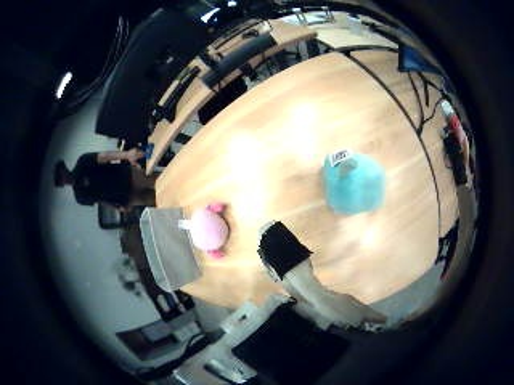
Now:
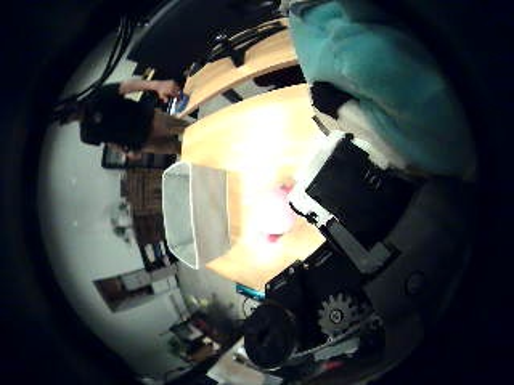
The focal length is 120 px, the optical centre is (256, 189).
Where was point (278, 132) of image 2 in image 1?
[205, 165]
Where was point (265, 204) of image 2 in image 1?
[193, 225]
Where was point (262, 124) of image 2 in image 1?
[195, 162]
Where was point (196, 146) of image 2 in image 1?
[164, 194]
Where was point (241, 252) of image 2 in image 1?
[210, 276]
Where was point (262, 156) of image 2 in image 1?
[199, 188]
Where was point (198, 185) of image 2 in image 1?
[157, 223]
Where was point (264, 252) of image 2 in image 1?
[223, 271]
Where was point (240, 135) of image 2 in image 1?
[185, 177]
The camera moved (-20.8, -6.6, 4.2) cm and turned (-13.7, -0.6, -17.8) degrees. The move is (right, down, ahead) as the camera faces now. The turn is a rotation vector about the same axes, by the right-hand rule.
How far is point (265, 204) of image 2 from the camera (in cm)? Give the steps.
Match in image 1: (193, 225)
Lens distortion: too large to triangulate
Depth by eye ≈ 27.7 cm
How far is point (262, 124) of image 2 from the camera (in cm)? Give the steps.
Match in image 1: (195, 162)
Lens distortion: too large to triangulate
Depth by eye ≈ 38.0 cm
